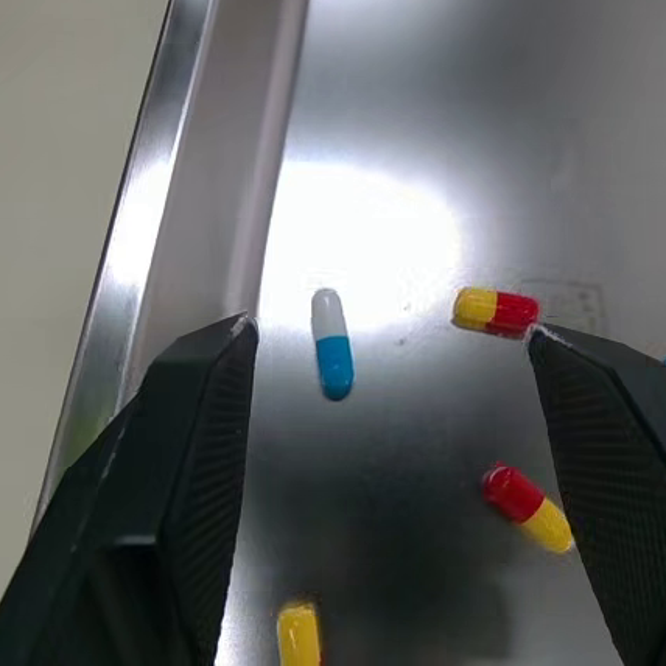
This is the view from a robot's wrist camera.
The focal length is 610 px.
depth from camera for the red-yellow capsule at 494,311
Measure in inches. 5.6 inches
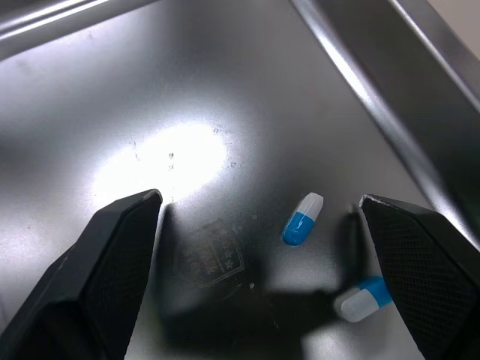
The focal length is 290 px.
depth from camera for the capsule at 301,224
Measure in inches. 4.1 inches
